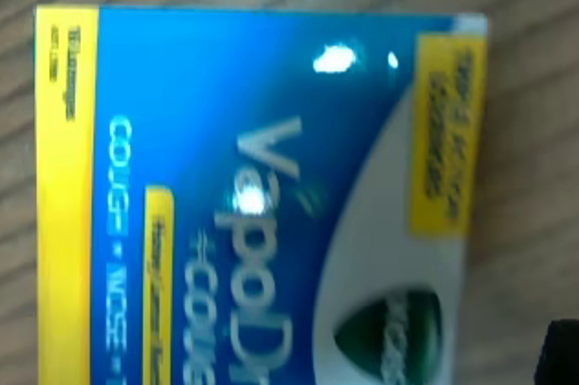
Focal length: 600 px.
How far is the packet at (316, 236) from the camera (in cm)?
10.8
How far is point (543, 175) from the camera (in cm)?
12.9
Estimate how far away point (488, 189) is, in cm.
13.1
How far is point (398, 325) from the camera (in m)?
0.10
